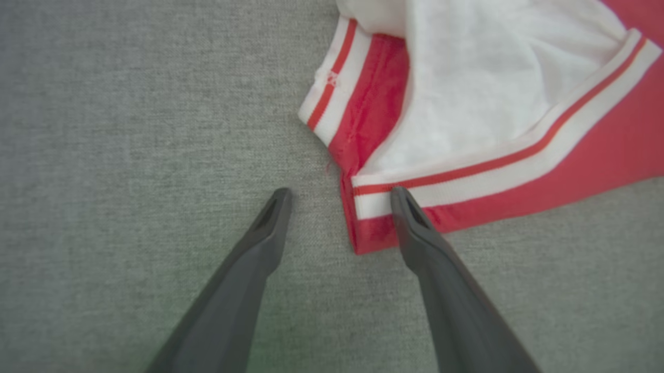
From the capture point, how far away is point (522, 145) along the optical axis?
10.2cm

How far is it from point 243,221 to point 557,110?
138mm

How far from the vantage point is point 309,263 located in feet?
0.32

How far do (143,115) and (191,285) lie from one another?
0.07 m

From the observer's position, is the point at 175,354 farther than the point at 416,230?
No

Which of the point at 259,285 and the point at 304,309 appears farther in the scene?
the point at 304,309

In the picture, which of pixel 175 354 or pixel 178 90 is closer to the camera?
pixel 175 354

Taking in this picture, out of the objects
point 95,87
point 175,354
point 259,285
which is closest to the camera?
point 175,354

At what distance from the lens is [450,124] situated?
0.330 ft

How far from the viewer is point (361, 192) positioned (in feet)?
0.32

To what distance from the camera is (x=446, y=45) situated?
0.316 feet

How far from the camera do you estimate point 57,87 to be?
0.09 m

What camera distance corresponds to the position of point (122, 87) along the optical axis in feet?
0.31

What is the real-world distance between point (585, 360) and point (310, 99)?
16.8cm

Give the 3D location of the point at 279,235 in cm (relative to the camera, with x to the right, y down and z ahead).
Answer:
(-1.7, 1.9, 8.4)

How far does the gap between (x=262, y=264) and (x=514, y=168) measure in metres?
0.10

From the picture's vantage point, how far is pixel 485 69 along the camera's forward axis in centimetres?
9.9

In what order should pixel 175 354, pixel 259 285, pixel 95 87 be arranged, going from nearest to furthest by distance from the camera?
pixel 175 354
pixel 259 285
pixel 95 87

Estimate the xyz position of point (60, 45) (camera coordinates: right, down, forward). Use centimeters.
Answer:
(-11.0, -5.4, 9.5)

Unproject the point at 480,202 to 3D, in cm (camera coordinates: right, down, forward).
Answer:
(6.0, 1.0, 10.0)

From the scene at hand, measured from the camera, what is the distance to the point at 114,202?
0.297 ft

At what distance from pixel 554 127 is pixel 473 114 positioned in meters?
0.04

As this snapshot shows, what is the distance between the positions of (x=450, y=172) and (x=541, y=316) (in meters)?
0.07
